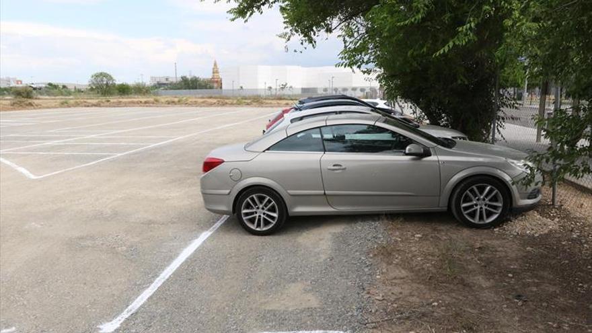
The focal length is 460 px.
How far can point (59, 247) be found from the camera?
5973 millimetres

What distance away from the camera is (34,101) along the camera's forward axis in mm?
62219

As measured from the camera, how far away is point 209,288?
4527 mm

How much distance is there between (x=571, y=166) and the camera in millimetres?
3117

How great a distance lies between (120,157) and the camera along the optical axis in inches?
536

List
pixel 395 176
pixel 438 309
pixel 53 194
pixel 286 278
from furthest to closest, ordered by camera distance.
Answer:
pixel 53 194 > pixel 395 176 > pixel 286 278 > pixel 438 309

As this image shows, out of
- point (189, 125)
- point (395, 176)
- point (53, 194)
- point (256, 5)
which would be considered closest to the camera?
point (395, 176)

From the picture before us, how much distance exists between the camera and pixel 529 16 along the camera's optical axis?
3.37 metres

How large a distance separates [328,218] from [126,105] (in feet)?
191

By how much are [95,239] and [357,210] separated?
352 centimetres

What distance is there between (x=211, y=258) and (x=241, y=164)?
48.9 inches

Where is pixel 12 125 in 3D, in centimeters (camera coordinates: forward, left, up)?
(2728, 1671, 242)

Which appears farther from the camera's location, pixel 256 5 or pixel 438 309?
pixel 256 5

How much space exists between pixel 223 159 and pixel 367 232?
2048 mm

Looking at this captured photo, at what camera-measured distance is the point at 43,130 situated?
23656 mm

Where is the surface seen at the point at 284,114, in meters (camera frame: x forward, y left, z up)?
(12.25, 0.29, 1.39)

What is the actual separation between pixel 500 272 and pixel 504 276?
92 millimetres

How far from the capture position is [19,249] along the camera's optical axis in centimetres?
594

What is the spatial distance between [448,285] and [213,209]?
10.3 feet

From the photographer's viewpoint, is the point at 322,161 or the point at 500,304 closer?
the point at 500,304

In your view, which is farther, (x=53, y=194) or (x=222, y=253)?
(x=53, y=194)

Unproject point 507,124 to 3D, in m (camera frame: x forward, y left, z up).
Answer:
(13.50, -6.17, 1.24)

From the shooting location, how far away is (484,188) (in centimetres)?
565
